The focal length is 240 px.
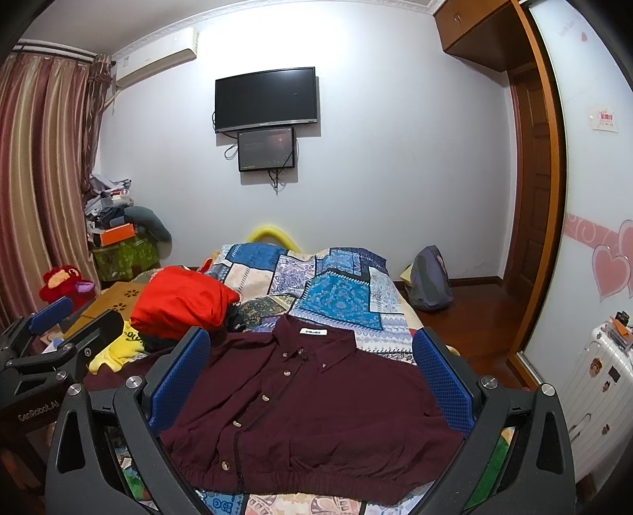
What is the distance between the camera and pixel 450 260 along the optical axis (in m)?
1.75

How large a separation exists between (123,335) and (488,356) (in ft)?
5.42

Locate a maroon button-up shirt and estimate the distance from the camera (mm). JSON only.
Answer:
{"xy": [313, 400], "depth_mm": 373}

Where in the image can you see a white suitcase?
(594, 396)

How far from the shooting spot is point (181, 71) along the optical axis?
4.158 ft

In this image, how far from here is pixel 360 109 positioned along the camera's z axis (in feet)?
4.58

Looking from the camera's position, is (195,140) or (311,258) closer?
(311,258)

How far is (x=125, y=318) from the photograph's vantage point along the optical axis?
0.70 m

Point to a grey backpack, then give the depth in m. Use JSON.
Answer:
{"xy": [429, 281], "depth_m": 1.527}

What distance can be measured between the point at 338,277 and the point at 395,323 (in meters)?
0.26

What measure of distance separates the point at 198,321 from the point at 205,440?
294mm

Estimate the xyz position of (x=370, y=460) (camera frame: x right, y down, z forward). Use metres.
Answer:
(0.071, 0.229, 0.207)

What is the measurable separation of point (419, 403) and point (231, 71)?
79.73 inches

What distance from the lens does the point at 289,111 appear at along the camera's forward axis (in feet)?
4.47

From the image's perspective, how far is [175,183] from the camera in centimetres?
159.6

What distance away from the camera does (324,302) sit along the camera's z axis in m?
0.77

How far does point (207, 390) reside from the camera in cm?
37.3

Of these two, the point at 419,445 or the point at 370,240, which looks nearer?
the point at 419,445

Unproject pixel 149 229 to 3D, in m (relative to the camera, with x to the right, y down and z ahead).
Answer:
(-1.215, -0.245, 1.564)
